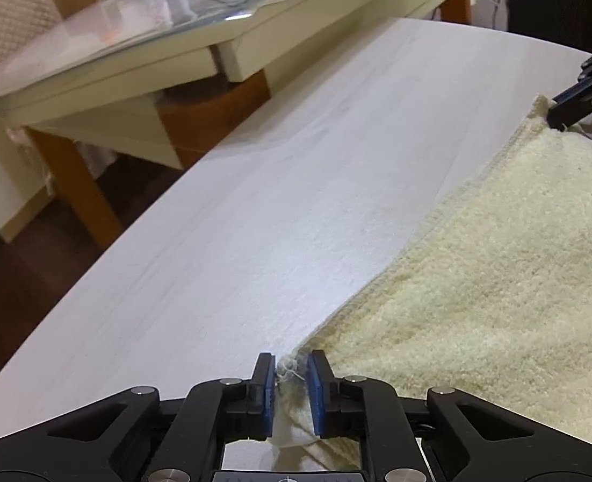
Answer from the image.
[request] Depth estimate for the point at column 157, row 128, please. Roughly is fine.
[reply] 40 cm
[request] Give me the depth of the cream terry towel at column 527, row 275. Roughly is fine.
[reply] 17 cm
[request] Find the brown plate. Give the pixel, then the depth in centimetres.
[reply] No brown plate in view, so I can't say.
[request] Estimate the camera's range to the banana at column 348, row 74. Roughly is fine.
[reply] I'd need a view that shows the banana, and this one doesn't.
